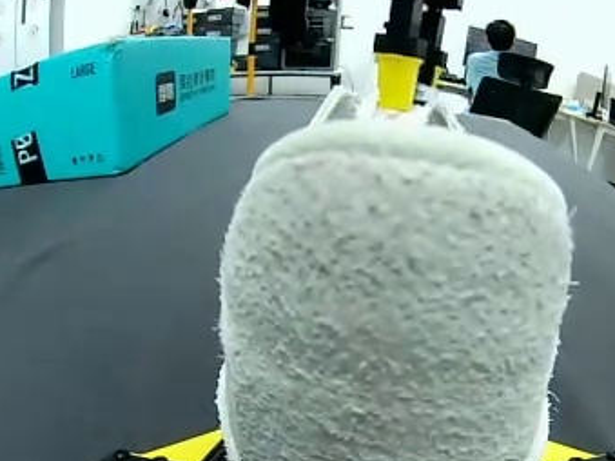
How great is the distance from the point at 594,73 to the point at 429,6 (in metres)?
3.630

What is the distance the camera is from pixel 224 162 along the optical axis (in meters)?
0.431

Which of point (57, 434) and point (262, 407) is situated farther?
point (57, 434)

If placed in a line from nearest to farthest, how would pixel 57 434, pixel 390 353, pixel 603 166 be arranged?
pixel 390 353
pixel 57 434
pixel 603 166

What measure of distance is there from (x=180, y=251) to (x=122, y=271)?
0.139ft

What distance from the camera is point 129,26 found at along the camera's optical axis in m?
3.013

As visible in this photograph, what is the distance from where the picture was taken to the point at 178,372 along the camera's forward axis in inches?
6.12

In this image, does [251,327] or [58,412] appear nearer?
[251,327]

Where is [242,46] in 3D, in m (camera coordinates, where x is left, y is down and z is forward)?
(0.525, -1.381, 2.615)

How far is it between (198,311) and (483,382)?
0.169 metres

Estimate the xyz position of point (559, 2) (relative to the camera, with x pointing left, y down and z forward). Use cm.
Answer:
(-201.8, -211.9, 236.9)

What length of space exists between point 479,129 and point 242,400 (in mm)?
782

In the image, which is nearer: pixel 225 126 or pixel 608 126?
pixel 225 126

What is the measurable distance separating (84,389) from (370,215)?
0.531 feet

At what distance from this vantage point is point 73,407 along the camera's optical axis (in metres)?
0.133

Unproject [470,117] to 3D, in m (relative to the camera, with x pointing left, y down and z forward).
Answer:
(-0.387, -0.292, 0.857)

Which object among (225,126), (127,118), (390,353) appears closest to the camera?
(390,353)

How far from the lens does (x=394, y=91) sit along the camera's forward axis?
223 mm

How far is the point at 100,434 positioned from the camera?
123 mm

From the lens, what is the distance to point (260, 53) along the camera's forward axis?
260.7cm

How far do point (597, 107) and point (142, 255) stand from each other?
11.487ft

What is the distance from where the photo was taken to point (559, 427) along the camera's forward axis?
0.119m

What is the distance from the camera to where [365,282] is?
5.1 cm
